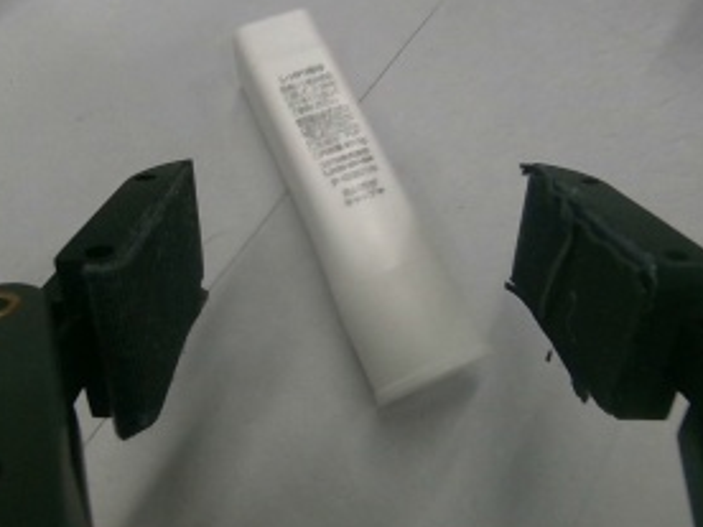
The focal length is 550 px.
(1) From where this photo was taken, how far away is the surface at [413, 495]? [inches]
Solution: Around 4.5 inches
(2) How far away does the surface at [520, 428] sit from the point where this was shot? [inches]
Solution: Around 4.8 inches
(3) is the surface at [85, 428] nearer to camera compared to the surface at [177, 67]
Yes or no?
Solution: Yes
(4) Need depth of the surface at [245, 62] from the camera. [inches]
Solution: Around 4.8 inches
